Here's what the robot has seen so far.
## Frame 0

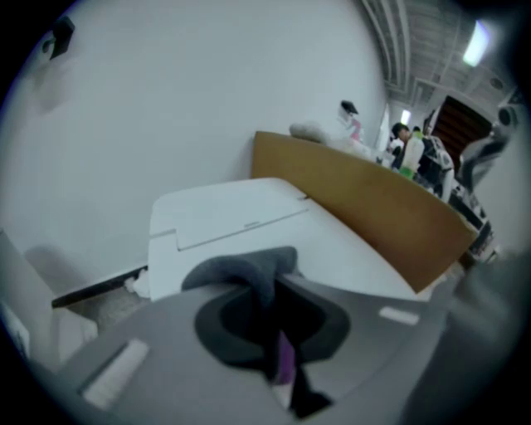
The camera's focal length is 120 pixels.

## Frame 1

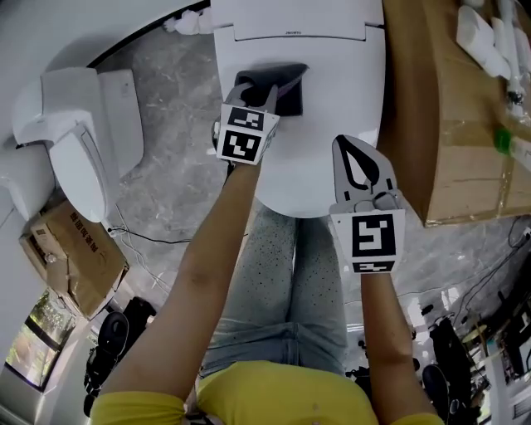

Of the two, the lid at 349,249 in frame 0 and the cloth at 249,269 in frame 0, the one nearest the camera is the cloth.
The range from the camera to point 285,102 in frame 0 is 19.7 inches.
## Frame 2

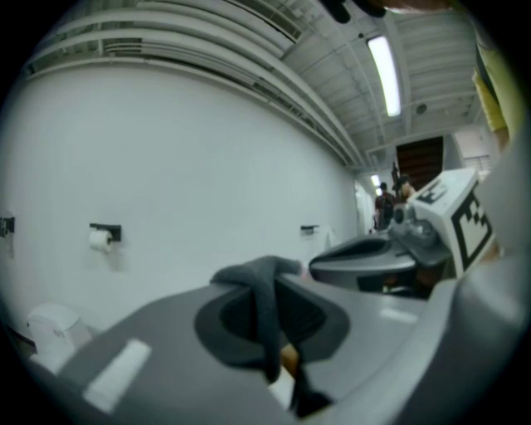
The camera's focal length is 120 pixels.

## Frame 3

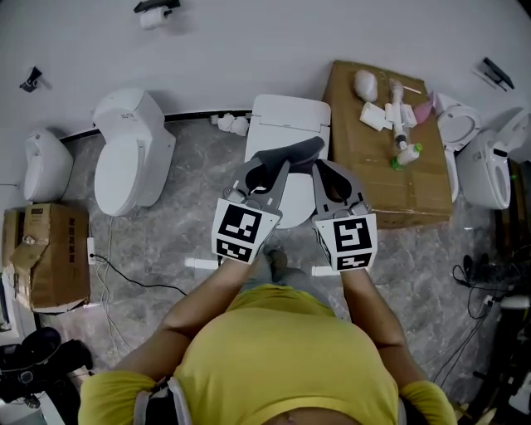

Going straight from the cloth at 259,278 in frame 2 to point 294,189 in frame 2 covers 54.4 inches.
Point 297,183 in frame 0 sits 15.8 inches from the camera.
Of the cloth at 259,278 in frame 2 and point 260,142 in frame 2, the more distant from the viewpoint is point 260,142 in frame 2.
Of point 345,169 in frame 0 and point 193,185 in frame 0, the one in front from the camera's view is point 345,169 in frame 0.
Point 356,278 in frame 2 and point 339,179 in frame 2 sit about 113.0 inches from each other.
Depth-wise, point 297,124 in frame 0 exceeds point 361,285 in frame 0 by 10.5 inches.
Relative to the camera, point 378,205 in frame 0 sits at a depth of 9.3 inches.
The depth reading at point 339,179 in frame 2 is 94.9 inches.
